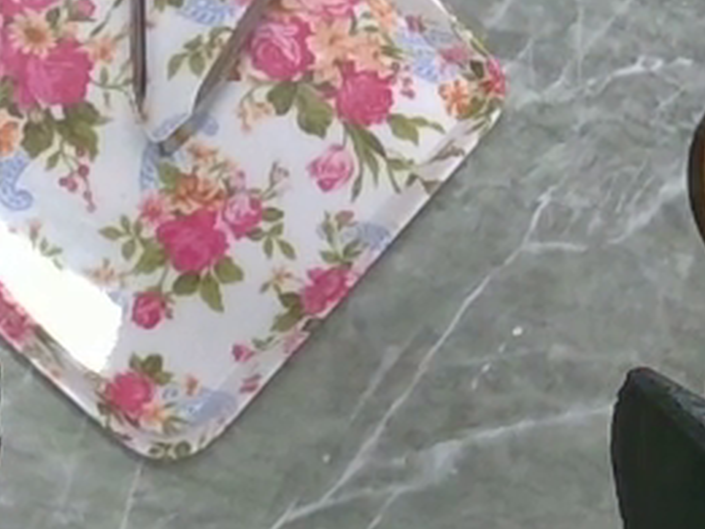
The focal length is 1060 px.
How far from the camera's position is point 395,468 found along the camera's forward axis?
406 millimetres

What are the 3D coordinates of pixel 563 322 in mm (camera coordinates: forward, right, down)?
(438, 87, 24)

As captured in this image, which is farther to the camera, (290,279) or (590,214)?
(590,214)

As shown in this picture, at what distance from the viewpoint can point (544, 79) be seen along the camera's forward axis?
17.98 inches

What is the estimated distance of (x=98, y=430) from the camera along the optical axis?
1.233 ft

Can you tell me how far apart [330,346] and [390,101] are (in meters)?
0.103

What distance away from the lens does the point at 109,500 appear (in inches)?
14.67

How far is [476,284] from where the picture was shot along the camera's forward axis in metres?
0.430

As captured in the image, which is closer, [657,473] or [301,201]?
[657,473]

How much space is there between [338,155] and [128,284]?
0.320 feet

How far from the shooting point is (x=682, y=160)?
18.50 inches

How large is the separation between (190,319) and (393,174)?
0.330ft

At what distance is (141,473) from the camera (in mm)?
378

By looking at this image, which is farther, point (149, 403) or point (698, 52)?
point (698, 52)

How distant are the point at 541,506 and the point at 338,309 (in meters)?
0.113

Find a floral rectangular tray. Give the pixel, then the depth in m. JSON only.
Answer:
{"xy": [28, 12], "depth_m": 0.391}

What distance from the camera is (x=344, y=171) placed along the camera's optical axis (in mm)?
418

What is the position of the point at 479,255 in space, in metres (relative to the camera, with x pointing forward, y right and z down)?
(0.432, 0.052, -0.004)
